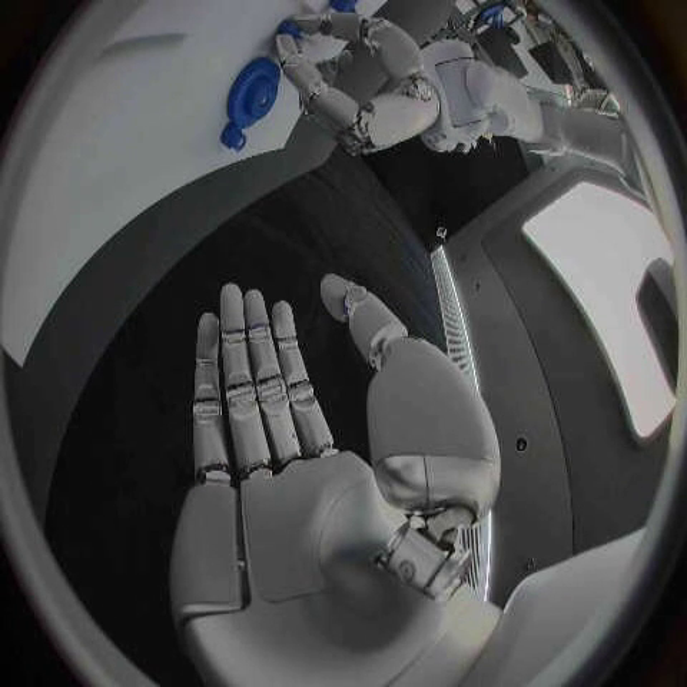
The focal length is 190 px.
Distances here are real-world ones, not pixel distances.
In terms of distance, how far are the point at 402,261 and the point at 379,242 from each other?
0.390 m

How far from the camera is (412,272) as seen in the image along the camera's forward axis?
1.818m

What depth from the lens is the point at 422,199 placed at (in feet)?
7.619

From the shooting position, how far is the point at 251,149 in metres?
0.190

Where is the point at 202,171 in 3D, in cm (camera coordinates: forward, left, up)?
(13.5, 13.7, 13.8)

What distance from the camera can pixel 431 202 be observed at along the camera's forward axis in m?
2.315

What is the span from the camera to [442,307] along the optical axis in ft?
7.280

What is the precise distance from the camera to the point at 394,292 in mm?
1345

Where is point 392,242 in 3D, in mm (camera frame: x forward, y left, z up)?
(1671, -506, 747)

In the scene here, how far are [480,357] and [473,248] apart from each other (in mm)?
1412

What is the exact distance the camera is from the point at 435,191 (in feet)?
7.170

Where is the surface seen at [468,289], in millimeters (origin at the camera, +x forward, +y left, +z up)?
(2031, -1605, 518)

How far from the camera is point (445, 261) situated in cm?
255.6

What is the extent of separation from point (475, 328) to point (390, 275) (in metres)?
1.193

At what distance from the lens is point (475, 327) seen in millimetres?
1772
